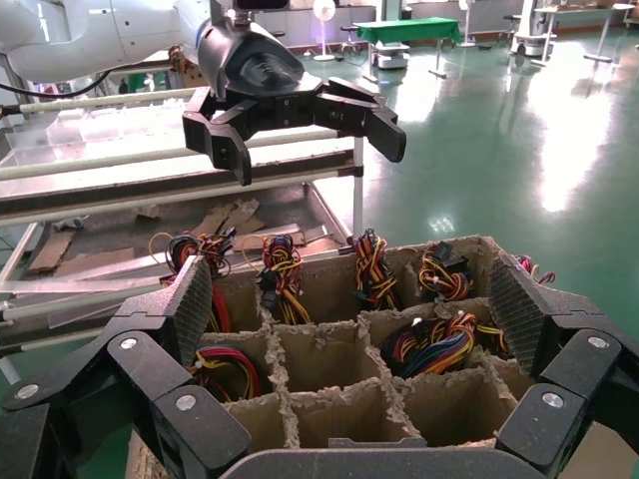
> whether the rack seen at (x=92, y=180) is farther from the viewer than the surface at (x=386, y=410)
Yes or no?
Yes.
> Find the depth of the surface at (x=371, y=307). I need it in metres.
0.505 m.
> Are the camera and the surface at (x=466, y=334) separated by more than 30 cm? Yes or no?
Yes.
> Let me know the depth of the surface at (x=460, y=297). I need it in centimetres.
48.1 cm.
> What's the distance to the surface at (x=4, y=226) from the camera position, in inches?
39.7 in.
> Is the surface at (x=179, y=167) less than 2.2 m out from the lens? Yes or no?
Yes.
